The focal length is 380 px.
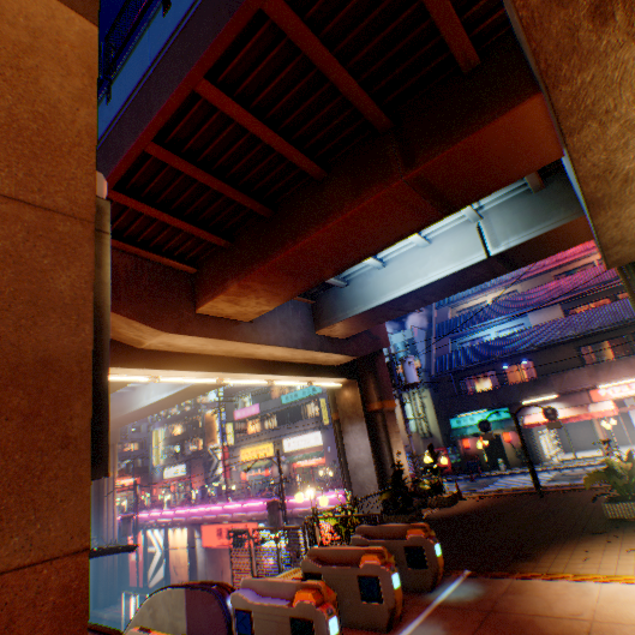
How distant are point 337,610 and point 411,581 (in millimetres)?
3125

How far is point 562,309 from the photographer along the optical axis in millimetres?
27257

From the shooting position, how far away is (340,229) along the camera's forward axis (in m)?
8.73

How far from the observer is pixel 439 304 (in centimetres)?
3473

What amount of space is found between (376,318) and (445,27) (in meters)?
10.3

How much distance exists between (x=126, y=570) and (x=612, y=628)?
140ft

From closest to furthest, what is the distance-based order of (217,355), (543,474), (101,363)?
(101,363), (217,355), (543,474)

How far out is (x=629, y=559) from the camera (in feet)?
24.2

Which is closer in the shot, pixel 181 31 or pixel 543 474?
pixel 181 31

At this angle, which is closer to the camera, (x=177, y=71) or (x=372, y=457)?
(x=177, y=71)

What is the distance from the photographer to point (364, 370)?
1937 centimetres

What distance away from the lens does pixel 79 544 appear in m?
1.52

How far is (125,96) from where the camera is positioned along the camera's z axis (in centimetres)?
809

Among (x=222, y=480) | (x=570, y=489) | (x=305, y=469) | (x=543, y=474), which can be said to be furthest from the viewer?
(x=222, y=480)

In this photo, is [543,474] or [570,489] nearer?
[570,489]

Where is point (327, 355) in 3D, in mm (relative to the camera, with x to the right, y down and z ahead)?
(423, 1644, 16190)

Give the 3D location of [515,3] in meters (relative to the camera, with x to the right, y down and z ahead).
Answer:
(2.13, -3.37, 4.14)

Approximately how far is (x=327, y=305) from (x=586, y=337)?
1946cm

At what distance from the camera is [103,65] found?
905 cm

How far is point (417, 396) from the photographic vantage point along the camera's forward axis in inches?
1310

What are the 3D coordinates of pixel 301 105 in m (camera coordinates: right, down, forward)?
(-0.29, -4.09, 7.48)

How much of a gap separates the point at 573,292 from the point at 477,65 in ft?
80.6

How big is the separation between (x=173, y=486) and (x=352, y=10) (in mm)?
61856
